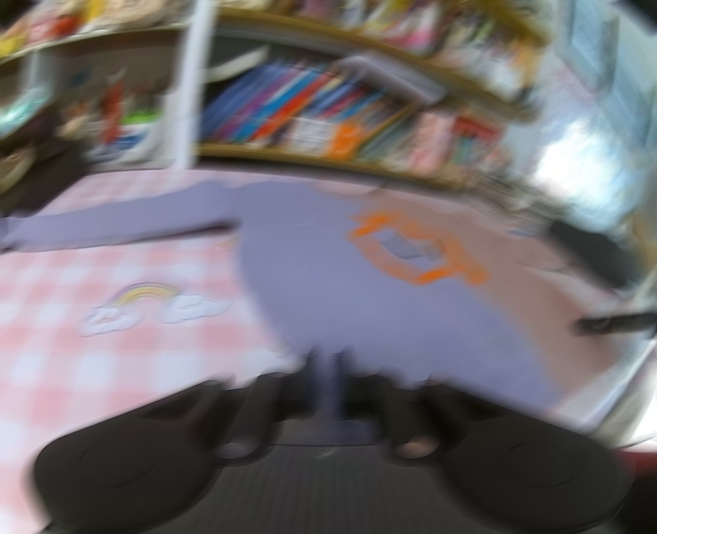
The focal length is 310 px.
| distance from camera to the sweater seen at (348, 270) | 26 centimeters. |
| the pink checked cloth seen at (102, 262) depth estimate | 22 centimeters. |
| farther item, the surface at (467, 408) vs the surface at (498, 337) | The surface at (498, 337). |
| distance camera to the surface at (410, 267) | 30 centimeters. |
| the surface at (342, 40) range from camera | 52 centimeters. |
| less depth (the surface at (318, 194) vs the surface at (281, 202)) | The surface at (281, 202). |
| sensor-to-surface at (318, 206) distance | 38 centimeters. |
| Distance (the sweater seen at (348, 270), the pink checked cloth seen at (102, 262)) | 22 centimeters. |
